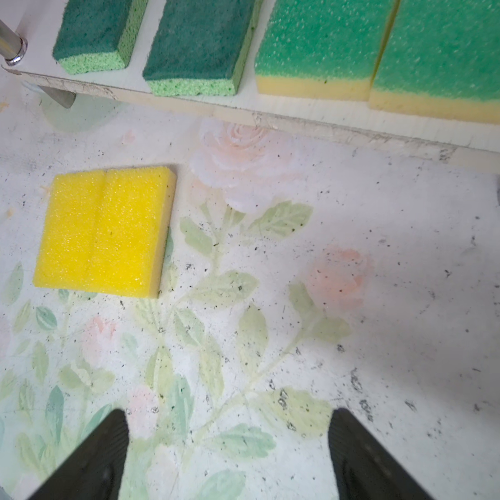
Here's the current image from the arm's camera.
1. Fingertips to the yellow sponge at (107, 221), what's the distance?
around 0.227 meters
